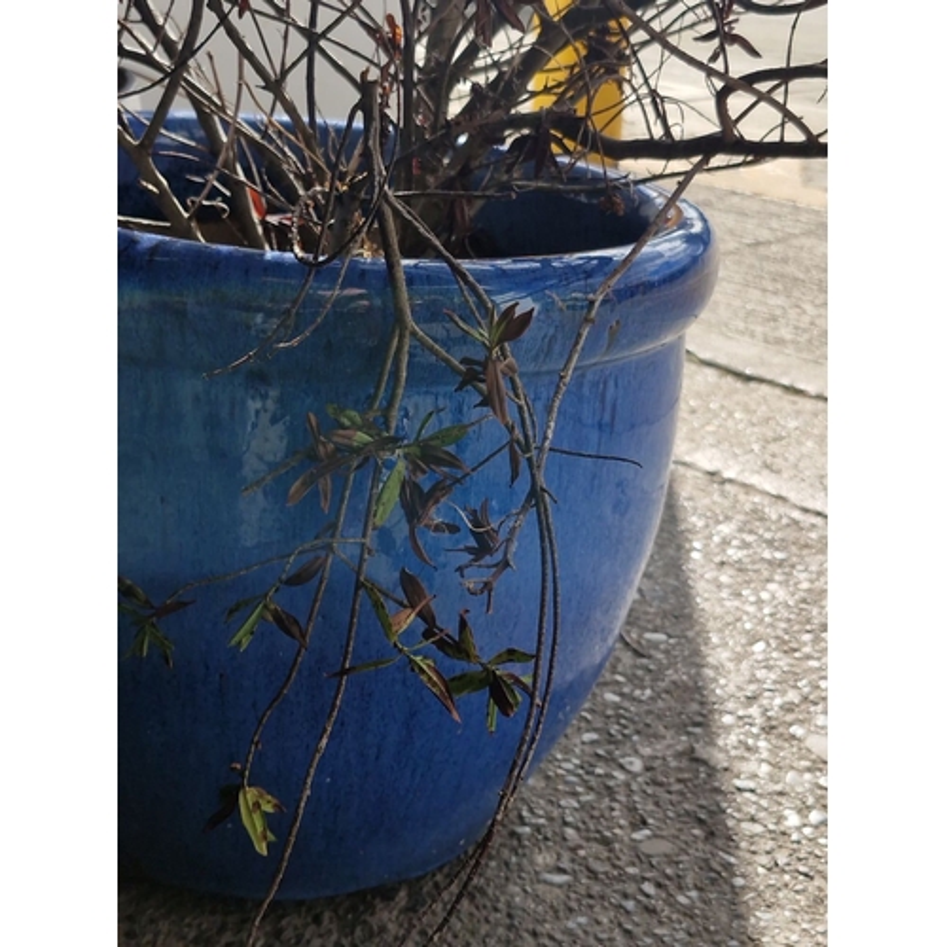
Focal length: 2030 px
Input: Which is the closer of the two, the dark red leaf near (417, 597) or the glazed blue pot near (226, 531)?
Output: The dark red leaf
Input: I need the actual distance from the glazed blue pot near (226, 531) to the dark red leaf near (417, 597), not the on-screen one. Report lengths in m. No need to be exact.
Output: 0.2 metres
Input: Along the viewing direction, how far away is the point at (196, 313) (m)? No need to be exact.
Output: 1.3 metres
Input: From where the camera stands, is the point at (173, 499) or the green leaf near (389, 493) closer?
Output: The green leaf near (389, 493)
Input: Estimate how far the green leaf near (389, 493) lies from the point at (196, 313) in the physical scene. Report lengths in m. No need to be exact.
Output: 0.2 metres
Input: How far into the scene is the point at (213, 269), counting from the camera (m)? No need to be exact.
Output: 1.2 metres
